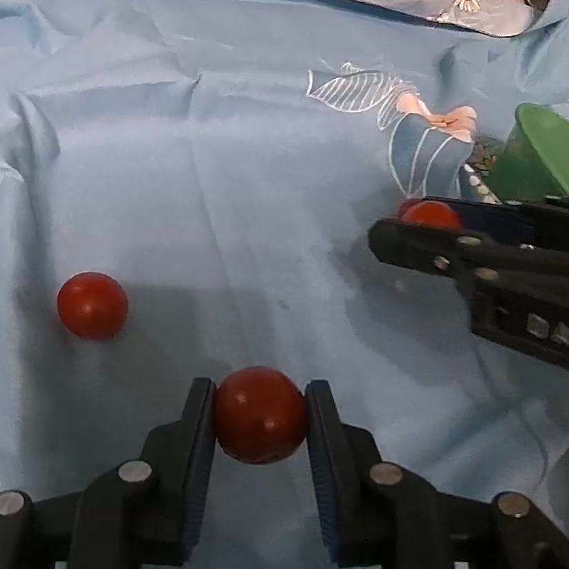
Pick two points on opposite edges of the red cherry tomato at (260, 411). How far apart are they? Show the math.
Actual size: about 2.7 cm
Edges: (260, 366), (260, 464)
Size in the image = 464 - 366 = 98 px
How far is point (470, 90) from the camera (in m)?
0.46
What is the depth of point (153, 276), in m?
0.19
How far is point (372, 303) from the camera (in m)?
0.22
